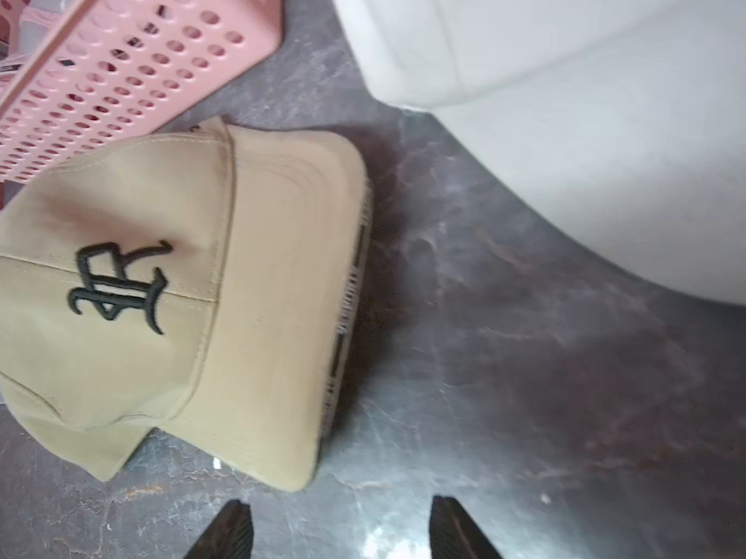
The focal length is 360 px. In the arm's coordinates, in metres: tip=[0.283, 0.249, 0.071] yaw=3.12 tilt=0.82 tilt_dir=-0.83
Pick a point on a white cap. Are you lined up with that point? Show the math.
White cap: pixel (637, 137)
Spot straight below the gripper: (428, 464)
Offset right in the image ≈ 0.068 m
Offset up in the image ≈ 0.096 m
Image right, in the arm's axes = (cos(yaw), sin(yaw)) = (cos(3.12), sin(3.12)) = (-1.000, 0.022)
Image up, in the arm's axes = (-sin(yaw), cos(yaw)) = (-0.022, -1.000)
Move = offset right · image right + offset up · image up = 0.068 · (-1.000, 0.022) + 0.096 · (-0.022, -1.000) = (-0.070, -0.095) m
Target = tip + move = (0.283, 0.249) + (-0.070, -0.095) = (0.213, 0.154) m
Distance to move = √((-0.070)² + (-0.095)²) = 0.118 m
Lined up (within 0.02 m)? 0.118 ≥ 0.02, so no
